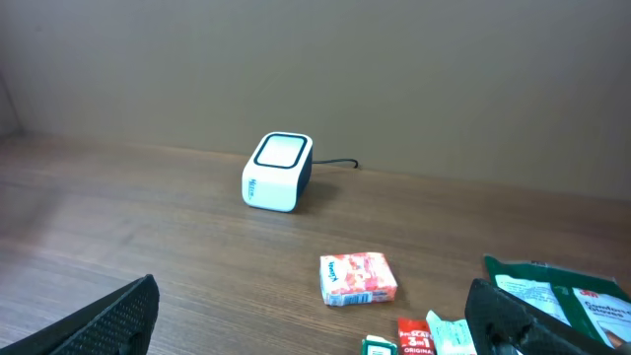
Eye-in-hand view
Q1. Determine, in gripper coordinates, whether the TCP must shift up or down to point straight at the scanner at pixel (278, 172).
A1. Down

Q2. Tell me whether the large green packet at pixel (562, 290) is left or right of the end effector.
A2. Right

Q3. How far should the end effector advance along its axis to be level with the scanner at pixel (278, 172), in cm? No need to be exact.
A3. 37 cm

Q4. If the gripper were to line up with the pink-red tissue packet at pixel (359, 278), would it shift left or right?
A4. Right

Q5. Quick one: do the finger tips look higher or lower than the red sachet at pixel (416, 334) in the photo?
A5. Higher

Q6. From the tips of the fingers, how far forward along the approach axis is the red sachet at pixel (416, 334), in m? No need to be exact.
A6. 0.13 m

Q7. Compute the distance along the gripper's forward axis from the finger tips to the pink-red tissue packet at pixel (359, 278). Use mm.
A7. 185 mm

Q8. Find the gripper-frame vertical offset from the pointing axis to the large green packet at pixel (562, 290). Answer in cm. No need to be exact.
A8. Down by 17 cm

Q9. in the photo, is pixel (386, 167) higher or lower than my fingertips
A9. Higher

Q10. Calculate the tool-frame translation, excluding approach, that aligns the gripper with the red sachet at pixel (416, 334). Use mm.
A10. Right by 94 mm and down by 180 mm

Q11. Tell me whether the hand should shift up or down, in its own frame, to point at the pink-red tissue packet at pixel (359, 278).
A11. Down

